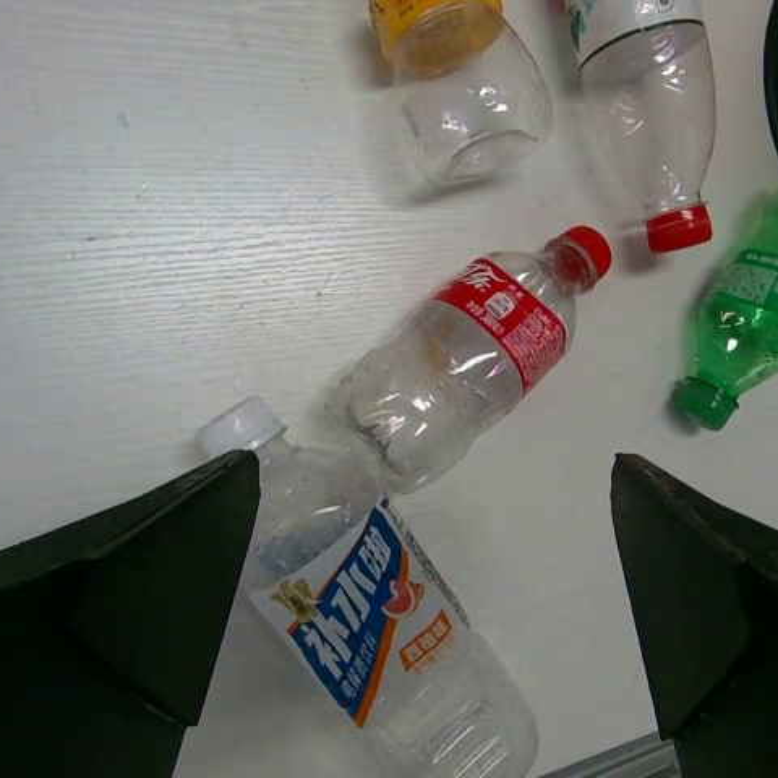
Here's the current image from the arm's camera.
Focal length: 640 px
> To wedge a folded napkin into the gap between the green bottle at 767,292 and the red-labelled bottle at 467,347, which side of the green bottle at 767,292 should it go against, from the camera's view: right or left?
left
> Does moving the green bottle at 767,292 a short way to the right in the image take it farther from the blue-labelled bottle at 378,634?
yes
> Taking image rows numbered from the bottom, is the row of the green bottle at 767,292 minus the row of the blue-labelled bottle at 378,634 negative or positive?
positive
